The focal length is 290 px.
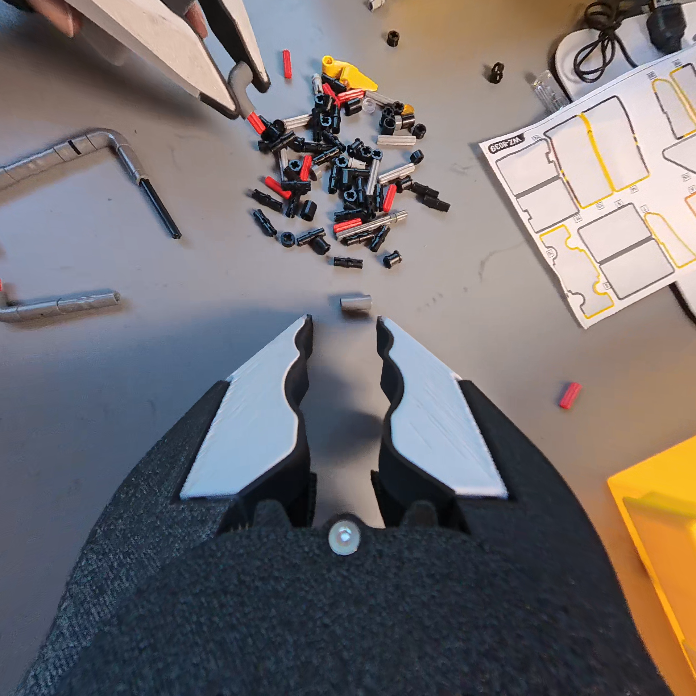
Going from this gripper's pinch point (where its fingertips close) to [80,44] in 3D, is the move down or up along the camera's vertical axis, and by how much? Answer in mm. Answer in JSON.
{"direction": "up", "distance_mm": 157}

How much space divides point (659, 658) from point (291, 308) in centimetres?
26.0

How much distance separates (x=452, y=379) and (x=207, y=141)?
184mm

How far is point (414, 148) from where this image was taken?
18.0 centimetres

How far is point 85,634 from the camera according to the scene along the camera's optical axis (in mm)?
44

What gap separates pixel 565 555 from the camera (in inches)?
2.08

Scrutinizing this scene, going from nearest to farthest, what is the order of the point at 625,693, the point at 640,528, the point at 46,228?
the point at 625,693 < the point at 640,528 < the point at 46,228

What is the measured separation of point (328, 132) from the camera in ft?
0.553

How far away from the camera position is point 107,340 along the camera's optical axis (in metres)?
0.144

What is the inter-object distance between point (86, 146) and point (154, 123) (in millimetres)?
36

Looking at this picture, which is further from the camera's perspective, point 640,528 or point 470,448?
point 640,528

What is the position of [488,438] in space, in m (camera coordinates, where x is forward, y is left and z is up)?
(0.075, -0.036, -0.023)

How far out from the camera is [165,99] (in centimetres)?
16.6

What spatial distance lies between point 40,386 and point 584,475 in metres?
0.280

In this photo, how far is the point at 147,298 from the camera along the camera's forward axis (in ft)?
0.489

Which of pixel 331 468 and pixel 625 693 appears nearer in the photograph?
pixel 625 693

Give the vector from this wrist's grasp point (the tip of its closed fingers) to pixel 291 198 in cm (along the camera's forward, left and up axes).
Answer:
(0.8, 3.1, 6.8)

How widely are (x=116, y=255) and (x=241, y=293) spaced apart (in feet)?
0.217

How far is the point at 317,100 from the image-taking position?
6.74 inches

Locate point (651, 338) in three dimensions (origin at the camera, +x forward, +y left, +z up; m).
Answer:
(0.177, -0.184, 0.006)

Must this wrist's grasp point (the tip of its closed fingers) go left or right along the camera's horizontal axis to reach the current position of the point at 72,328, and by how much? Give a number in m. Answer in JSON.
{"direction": "left", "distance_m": 0.135}

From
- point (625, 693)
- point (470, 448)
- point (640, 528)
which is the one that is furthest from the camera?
point (640, 528)

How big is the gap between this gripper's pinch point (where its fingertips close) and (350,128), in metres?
0.121

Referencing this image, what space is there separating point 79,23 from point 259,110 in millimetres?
78

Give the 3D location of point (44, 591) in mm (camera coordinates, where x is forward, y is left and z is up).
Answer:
(125, 130, -104)

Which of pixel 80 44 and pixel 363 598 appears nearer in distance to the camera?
pixel 363 598

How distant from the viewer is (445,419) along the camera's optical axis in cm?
8.0
